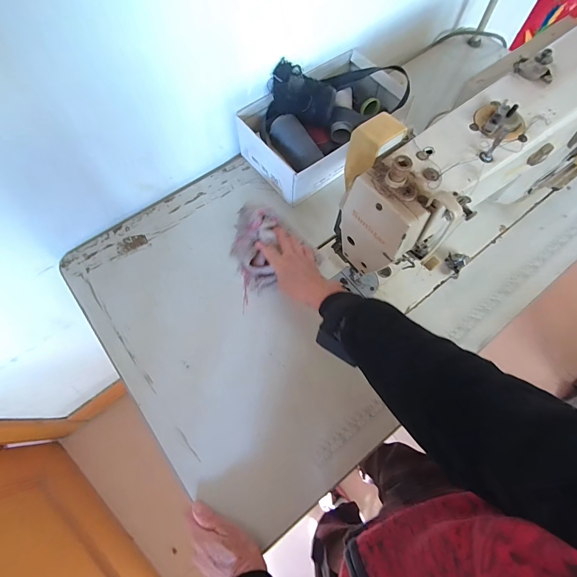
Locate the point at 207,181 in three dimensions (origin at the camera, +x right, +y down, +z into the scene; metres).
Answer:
(-0.155, -0.206, 0.621)

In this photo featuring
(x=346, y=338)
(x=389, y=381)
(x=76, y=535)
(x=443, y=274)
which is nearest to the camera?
(x=389, y=381)

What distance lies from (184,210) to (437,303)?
1.532ft

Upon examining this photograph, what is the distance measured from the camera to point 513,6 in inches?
42.74

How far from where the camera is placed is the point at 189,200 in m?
0.60

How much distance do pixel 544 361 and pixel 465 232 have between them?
1.10 meters

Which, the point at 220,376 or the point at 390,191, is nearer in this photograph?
the point at 390,191

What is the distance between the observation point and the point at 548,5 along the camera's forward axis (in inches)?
41.60

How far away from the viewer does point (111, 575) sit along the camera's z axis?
899 millimetres

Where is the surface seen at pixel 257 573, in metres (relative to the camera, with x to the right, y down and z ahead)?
(-0.035, 0.322, 0.364)

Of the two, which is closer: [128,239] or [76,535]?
[128,239]

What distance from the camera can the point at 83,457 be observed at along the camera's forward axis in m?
1.18

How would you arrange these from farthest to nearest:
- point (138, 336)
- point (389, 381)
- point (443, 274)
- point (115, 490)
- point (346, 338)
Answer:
point (115, 490) > point (443, 274) > point (138, 336) > point (346, 338) > point (389, 381)

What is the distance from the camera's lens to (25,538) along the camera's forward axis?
2.542 ft

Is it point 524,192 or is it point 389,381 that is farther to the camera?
point 524,192

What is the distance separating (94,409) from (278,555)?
835 mm

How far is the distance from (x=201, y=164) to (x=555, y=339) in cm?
156.0

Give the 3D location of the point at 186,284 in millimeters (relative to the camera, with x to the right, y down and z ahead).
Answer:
(-168, -7, 531)

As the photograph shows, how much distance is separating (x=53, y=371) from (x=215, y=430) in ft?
2.30

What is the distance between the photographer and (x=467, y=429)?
252 mm

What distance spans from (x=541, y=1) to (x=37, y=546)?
2123 mm

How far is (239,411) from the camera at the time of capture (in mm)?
476

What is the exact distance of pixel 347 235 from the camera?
42.1 cm
